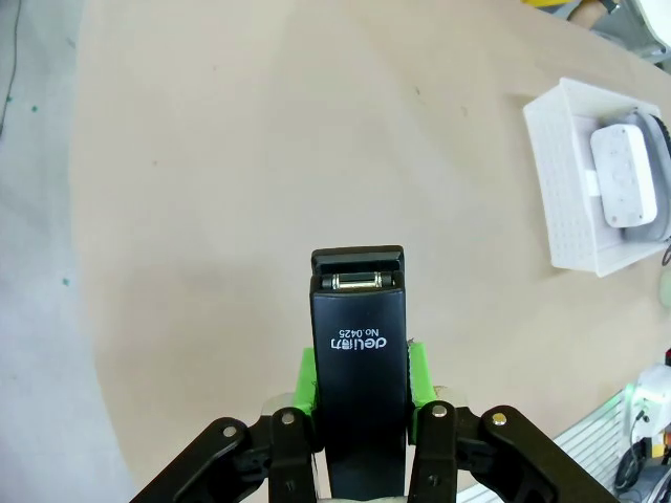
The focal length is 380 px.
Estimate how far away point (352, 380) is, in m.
0.112
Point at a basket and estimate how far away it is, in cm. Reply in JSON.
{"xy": [566, 210], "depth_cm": 36.6}
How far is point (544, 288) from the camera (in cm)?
39.7
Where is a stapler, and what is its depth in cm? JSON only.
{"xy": [356, 398], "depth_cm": 11.2}
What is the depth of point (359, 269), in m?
0.115
